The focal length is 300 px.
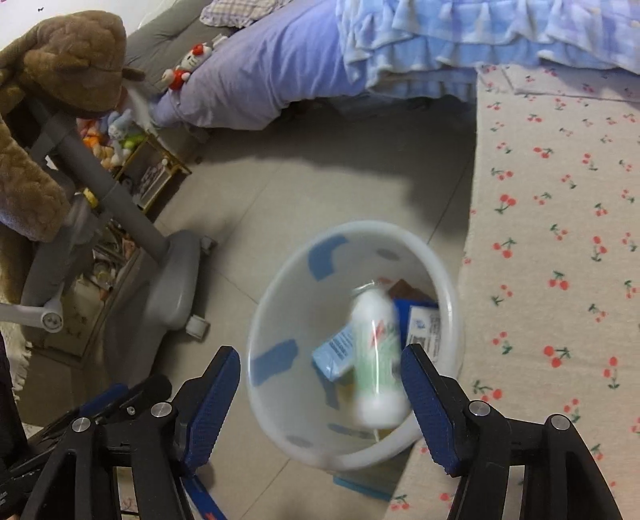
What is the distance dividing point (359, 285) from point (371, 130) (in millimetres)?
643

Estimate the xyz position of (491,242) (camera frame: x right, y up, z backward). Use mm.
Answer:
(111, 19, -175)

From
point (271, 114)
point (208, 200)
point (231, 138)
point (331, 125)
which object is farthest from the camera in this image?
point (231, 138)

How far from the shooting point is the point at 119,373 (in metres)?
0.719

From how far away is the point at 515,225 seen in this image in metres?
0.170

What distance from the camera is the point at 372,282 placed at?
0.307 meters

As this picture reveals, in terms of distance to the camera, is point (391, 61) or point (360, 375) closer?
point (360, 375)

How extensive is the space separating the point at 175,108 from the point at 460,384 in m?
1.320

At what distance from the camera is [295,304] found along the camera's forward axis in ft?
0.947

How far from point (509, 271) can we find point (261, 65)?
716mm

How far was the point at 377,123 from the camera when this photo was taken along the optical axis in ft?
2.593

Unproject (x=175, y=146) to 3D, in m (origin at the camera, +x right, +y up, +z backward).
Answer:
(-0.793, 0.666, -1.361)

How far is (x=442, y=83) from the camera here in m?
0.382

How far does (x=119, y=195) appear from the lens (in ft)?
2.167

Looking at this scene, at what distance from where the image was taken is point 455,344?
0.482 ft

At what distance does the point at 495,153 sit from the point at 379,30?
24.5 centimetres

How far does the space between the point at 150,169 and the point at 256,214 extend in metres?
0.815

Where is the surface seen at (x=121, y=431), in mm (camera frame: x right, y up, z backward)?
(-47, -38, -51)

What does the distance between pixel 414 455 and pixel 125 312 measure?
1.016 meters

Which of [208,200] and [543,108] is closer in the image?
[543,108]

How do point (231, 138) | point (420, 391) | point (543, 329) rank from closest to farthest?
1. point (420, 391)
2. point (543, 329)
3. point (231, 138)

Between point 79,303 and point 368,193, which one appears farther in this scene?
point 79,303

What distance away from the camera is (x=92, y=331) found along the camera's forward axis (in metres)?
1.178
